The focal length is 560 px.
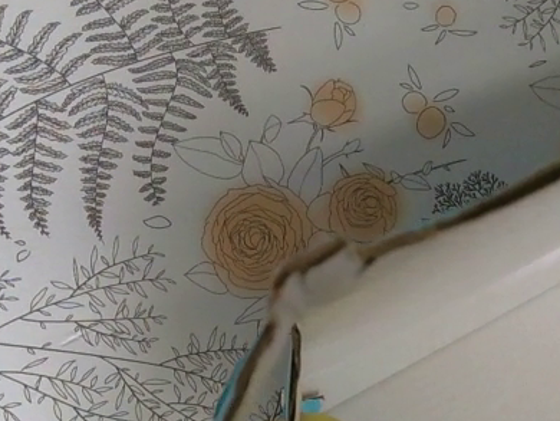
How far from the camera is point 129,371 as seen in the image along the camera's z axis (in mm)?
193

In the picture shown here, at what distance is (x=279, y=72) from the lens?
0.209 metres

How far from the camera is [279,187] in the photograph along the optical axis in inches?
8.11

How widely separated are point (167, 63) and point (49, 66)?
0.040 meters

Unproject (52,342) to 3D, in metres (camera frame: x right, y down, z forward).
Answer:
(-0.078, 0.045, 0.190)

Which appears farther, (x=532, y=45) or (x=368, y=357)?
(x=532, y=45)

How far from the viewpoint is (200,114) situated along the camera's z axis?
20.3 cm

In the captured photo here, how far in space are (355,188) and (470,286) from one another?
0.054 meters

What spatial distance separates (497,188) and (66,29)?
0.170 metres

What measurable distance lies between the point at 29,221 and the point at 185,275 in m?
0.056

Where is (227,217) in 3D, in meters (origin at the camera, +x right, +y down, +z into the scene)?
(-0.019, 0.003, 0.202)

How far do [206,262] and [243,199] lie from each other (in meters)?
0.026

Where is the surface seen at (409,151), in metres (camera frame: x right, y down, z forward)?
(0.050, -0.022, 0.215)

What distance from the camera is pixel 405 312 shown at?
7.31 inches

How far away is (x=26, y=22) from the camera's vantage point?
19.6 cm

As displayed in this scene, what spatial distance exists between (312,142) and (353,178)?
0.021 meters

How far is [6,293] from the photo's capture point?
0.188m

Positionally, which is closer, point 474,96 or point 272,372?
point 272,372

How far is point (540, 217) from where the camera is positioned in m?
0.192

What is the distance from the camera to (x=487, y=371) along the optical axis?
0.204 metres
